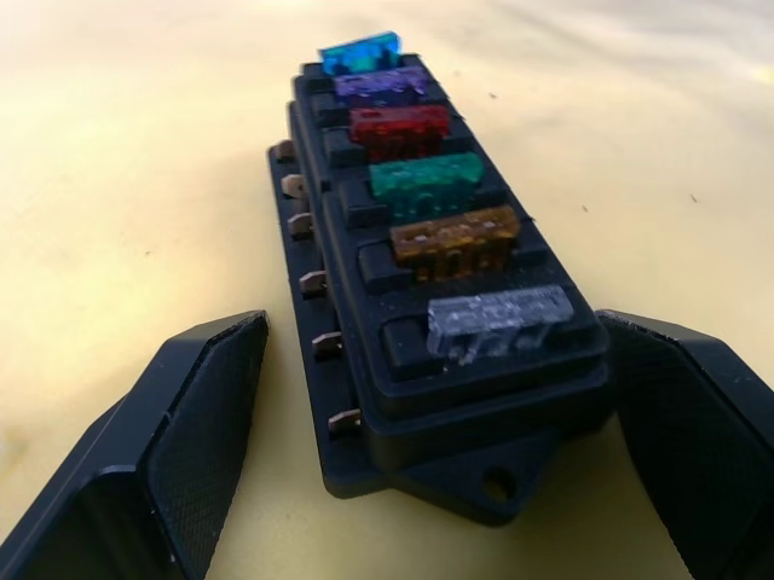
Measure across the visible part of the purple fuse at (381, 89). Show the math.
True size ≈ 2.0 cm
Edges: (338, 96), (426, 83)
Size in pixels = √((426 − 338)² + (96 − 83)²) = 89 px
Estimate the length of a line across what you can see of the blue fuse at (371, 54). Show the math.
True size ≈ 2.0 cm
Edges: (322, 67), (399, 48)
Size in pixels = √((399 − 322)² + (67 − 48)²) = 79 px
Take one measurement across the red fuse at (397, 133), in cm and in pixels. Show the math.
True size ≈ 2.1 cm
Edges: (351, 136), (448, 131)
Size in pixels = √((448 − 351)² + (136 − 131)²) = 97 px
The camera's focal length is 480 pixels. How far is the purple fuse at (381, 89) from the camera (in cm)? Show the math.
Distance = focal length × true size ÷ size in pixels = 480 × 2.0 ÷ 89 = 10.8 cm
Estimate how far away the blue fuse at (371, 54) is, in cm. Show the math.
Distance = focal length × true size ÷ size in pixels = 480 × 2.0 ÷ 79 = 12.2 cm
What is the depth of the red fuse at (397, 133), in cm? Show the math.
Distance = focal length × true size ÷ size in pixels = 480 × 2.1 ÷ 97 = 10.4 cm
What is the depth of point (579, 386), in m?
0.076
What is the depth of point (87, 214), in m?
0.134
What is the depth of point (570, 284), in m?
0.080
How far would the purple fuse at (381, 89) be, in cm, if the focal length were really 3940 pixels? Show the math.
Distance = focal length × true size ÷ size in pixels = 3940 × 2.0 ÷ 89 = 88.5 cm
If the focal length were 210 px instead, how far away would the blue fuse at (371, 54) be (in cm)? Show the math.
Distance = focal length × true size ÷ size in pixels = 210 × 2.0 ÷ 79 = 5.3 cm
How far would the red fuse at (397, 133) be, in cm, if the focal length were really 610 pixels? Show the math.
Distance = focal length × true size ÷ size in pixels = 610 × 2.1 ÷ 97 = 13.2 cm
